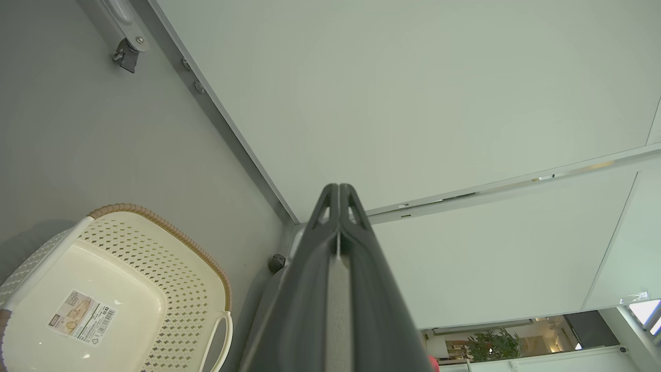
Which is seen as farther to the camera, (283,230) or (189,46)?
(283,230)

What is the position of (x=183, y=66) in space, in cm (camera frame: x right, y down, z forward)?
(-42.1, -32.4, 71.2)

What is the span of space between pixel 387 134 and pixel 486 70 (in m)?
0.285

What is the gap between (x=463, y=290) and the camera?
1.197m

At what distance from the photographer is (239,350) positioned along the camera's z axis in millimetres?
644

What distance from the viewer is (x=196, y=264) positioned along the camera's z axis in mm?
454

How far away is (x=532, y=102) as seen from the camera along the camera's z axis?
0.637 metres

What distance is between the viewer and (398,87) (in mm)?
649

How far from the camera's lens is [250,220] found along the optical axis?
0.829 meters

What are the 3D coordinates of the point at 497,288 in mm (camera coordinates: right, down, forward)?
(795, 520, 1170)

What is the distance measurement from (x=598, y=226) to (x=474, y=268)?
0.474 meters

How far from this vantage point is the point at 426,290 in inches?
47.90

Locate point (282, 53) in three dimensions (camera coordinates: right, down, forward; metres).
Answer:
(-0.116, -0.308, 0.618)

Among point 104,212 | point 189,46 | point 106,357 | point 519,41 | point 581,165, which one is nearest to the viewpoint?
point 104,212

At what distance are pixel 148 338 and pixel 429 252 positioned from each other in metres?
0.958

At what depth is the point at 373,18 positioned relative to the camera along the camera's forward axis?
1.831 ft

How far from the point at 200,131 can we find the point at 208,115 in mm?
78

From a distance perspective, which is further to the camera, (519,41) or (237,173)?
(237,173)

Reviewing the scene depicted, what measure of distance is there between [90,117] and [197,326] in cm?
43.9

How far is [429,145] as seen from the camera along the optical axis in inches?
29.42

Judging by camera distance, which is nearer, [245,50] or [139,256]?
[139,256]

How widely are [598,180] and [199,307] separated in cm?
118.1

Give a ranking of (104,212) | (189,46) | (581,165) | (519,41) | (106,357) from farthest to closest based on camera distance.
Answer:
(581,165)
(189,46)
(519,41)
(106,357)
(104,212)
